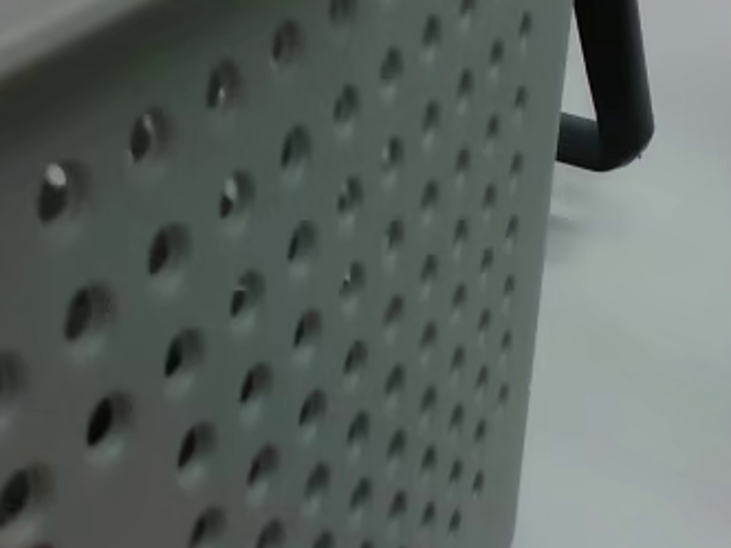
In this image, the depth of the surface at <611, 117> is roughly 34.6 centimetres.
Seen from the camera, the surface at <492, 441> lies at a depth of 21.0 centimetres.
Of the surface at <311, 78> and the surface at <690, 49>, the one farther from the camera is the surface at <690, 49>.
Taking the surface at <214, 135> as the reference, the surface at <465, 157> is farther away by 5.6 centimetres.
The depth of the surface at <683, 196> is 38.6 centimetres.
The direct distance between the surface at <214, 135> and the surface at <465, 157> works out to 6.1 centimetres.
